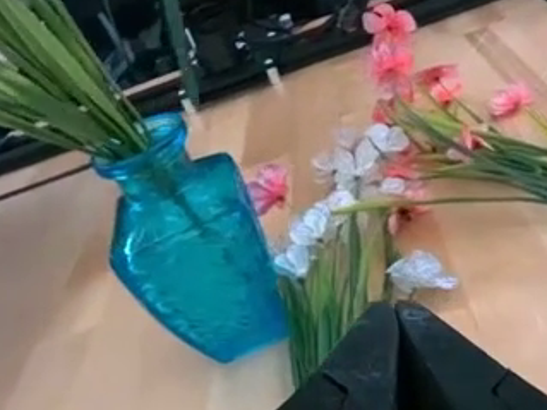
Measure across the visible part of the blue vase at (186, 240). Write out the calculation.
True span ≈ 6.9 cm
Edges: (114, 268), (255, 214)
Span in the image = √((255 - 114)² + (268 - 214)²) = 151 px
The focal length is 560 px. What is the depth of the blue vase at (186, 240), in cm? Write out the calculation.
Depth = focal length · true span / span in the image = 560 · 6.9 / 151 = 25.6 cm
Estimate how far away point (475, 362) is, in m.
0.077
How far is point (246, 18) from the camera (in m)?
0.663
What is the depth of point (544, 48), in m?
0.486
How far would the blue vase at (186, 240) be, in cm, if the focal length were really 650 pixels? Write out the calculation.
Depth = focal length · true span / span in the image = 650 · 6.9 / 151 = 29.7 cm
